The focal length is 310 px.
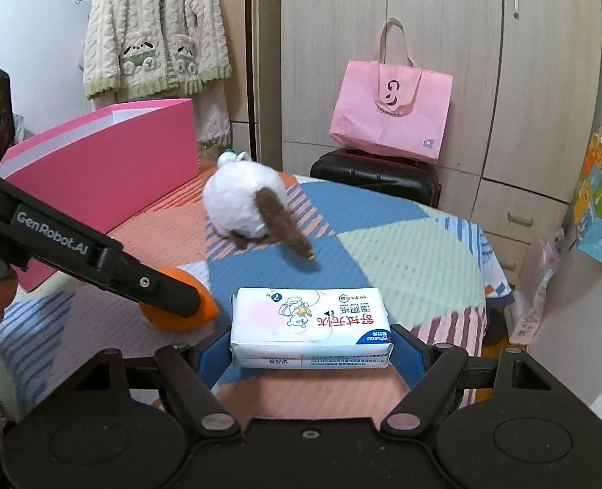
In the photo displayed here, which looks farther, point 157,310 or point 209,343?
point 157,310

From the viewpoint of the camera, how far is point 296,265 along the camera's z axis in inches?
9.88

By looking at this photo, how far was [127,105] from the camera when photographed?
410mm

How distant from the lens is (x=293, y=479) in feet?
0.133

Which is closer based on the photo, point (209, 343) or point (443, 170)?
point (209, 343)

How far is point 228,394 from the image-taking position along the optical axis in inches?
6.08

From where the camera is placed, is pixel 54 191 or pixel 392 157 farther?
pixel 392 157

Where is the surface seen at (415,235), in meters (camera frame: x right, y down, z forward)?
(0.112, -0.010, 0.296)

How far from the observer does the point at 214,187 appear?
259 millimetres

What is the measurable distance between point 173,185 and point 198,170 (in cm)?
6.2

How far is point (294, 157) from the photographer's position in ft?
3.636

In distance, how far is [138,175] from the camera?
0.318m

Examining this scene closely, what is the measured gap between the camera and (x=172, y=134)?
348 millimetres

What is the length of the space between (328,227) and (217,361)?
20.7cm

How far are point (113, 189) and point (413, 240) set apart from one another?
0.310m

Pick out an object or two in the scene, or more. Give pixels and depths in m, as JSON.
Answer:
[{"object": "wet-wipe pack", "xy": [311, 326], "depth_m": 0.134}, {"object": "plush cat keychain", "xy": [247, 204], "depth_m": 0.244}, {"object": "pink box", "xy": [104, 166], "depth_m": 0.269}]

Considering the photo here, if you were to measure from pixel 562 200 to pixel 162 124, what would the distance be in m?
1.105

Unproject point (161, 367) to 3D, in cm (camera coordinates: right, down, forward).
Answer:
(-3.9, 3.4, 7.7)
